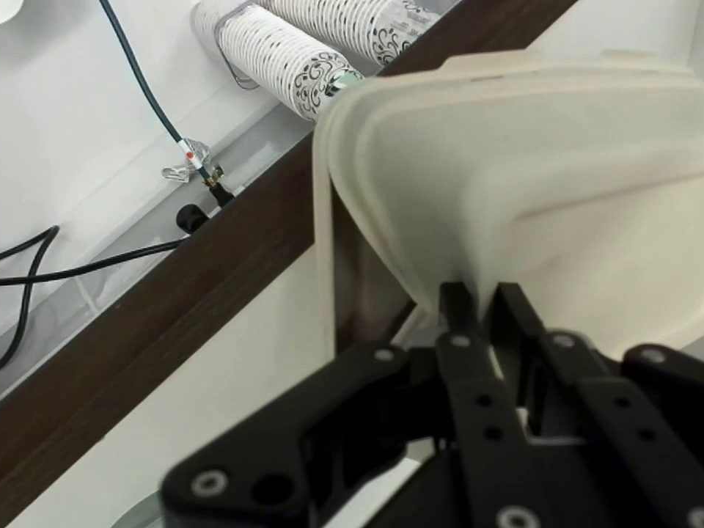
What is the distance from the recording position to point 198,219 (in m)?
0.690

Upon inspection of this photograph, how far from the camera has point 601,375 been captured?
0.108m

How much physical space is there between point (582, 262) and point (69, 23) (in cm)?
76.8

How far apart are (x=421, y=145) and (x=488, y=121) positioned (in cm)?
2.4

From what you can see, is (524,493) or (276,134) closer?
(524,493)

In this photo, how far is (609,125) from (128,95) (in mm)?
790

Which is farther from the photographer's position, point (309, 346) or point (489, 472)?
point (309, 346)

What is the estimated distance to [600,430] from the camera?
0.089m

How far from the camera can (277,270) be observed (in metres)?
0.237

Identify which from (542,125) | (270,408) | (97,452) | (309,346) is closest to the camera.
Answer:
(270,408)

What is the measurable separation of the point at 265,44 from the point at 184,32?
196mm

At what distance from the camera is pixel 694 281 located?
0.200m

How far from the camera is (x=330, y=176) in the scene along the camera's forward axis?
18.4 centimetres

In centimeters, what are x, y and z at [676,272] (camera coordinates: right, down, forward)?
(12.0, 0.3, 19.3)

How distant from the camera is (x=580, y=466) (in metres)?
0.089

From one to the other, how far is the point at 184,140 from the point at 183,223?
0.104 metres

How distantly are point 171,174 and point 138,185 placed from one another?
8.4cm

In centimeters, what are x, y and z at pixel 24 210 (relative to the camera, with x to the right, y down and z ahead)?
(-47.7, -7.9, 81.3)

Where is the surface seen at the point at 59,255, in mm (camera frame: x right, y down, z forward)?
(-426, -12, 811)

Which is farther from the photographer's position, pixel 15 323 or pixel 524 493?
pixel 15 323

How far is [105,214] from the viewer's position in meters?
0.830

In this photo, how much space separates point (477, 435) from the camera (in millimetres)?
88

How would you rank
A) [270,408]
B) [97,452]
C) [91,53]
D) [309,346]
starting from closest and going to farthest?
[270,408] < [97,452] < [309,346] < [91,53]
